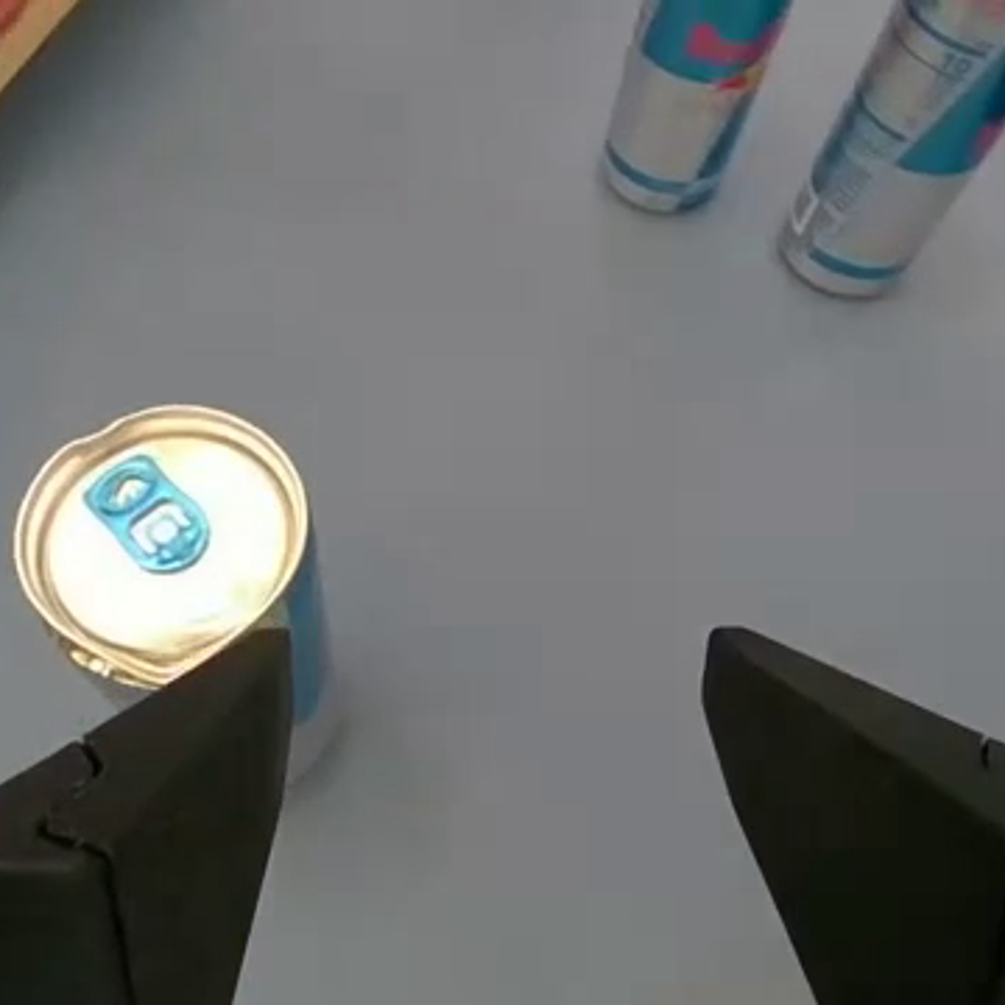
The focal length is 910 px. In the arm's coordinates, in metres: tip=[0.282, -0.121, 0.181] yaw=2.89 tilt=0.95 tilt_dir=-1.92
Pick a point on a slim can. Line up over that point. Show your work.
Slim can: at (961, 54)
Spot straight below the gripper: (375, 920)
Gap right in the picture ~ 0.166 m
Gap up in the picture ~ 0.229 m
Picture right, in the arm's axes = (cos(yaw), sin(yaw)) = (cos(2.89), sin(2.89)) = (-0.969, 0.249)
Picture up, in the arm's axes = (-sin(yaw), cos(yaw)) = (-0.249, -0.969)
Move = gap right * picture right + gap up * picture up = 0.166 * (-0.969, 0.249) + 0.229 * (-0.249, -0.969) = (-0.218, -0.181) m
Target = tip + move = (0.282, -0.121) + (-0.218, -0.181) = (0.064, -0.302) m
Distance to move = sqrt((-0.218)**2 + (-0.181)**2) = 0.283 m
Lined up before moving (within 0.02 m)? 0.283 >= 0.02, so no
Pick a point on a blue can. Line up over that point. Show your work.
Blue can: at (702, 43)
Spot straight below the gripper: (375, 920)
Gap right in the picture ~ 0.099 m
Gap up in the picture ~ 0.265 m
Picture right, in the arm's axes = (cos(yaw), sin(yaw)) = (cos(2.89), sin(2.89)) = (-0.969, 0.249)
Picture up, in the arm's axes = (-sin(yaw), cos(yaw)) = (-0.249, -0.969)
Move = gap right * picture right + gap up * picture up = 0.099 * (-0.969, 0.249) + 0.265 * (-0.249, -0.969) = (-0.162, -0.232) m
Target = tip + move = (0.282, -0.121) + (-0.162, -0.232) = (0.120, -0.353) m
Distance to move = sqrt((-0.162)**2 + (-0.232)**2) = 0.283 m
Lined up before moving (within 0.02 m)? 0.283 >= 0.02, so no
